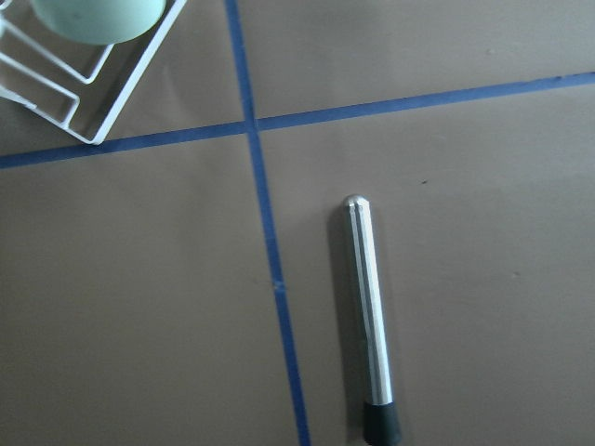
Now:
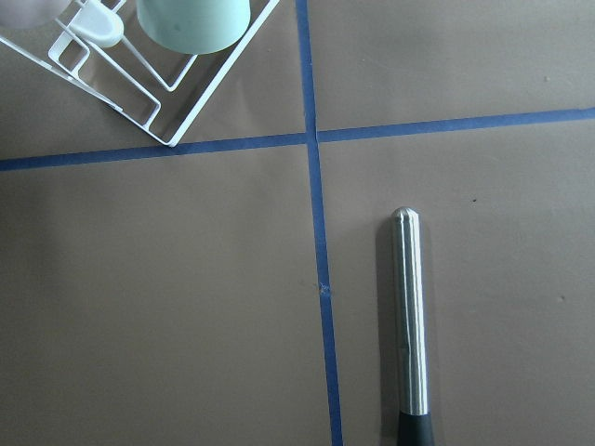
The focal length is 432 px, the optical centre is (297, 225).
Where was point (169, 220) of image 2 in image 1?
[102, 227]
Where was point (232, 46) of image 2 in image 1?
[152, 31]
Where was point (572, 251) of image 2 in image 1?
[522, 226]
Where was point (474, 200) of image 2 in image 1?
[424, 181]
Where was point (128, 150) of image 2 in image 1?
[48, 152]
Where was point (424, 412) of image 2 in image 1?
[388, 400]
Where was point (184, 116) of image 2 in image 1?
[108, 111]
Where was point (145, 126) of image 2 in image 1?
[64, 124]
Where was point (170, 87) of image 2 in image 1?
[87, 80]
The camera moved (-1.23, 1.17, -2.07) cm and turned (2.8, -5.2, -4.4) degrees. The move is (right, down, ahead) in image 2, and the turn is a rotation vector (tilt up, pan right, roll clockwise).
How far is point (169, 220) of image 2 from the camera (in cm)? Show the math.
In image 1: (102, 227)
Lens distortion: small
Corrected for the turn = (102, 227) rotated by (-2.8, 5.2, 4.4) degrees = (147, 235)
Shift in x = 147 − 169 = -22 px
Pixels from centre = 147 − 297 = -150 px
Depth = (focal length × move right − pixels from centre × move ahead) / shift = (432 × (-1.23) − (-150) × (-2.07)) / (-22) = (-531.36 − 310.5) / (-22) = -841.86 / (-22) = 38.3 cm
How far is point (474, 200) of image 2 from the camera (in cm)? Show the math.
In image 1: (424, 181)
Lens distortion: small
Corrected for the turn = (424, 181) rotated by (-2.8, 5.2, 4.4) degrees = (470, 213)
Shift in y = 213 − 200 = 13 px
Pixels from centre = 213 − 225 = -12 px
Depth = (focal length × move down − pixels from centre × move ahead) / shift = (432 × 1.17 − (-12) × (-2.07)) / 13 = (505.44 − 24.84) / 13 = 480.6 / 13 = 37.0 cm
